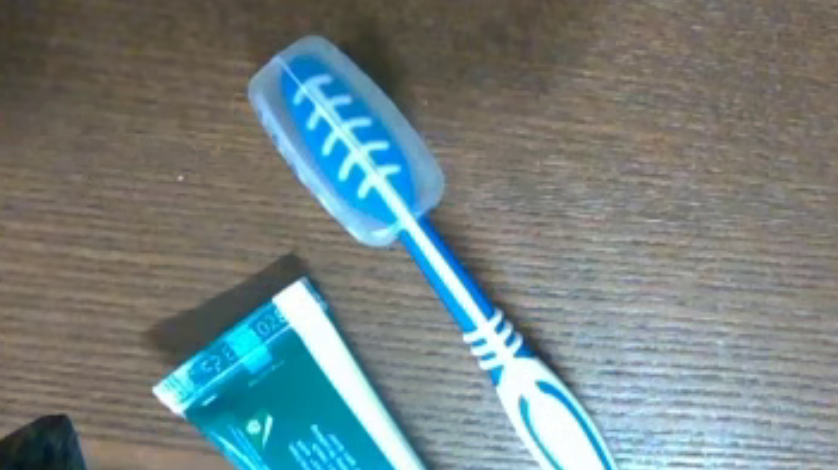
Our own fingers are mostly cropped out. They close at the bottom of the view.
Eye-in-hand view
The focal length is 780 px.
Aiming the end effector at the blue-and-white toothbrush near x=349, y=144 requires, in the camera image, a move up.
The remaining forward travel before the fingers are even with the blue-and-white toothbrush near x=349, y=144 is 2in.
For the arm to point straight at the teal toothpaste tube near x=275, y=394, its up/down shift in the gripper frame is 1in down.
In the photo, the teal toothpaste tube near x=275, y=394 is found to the left of the gripper.
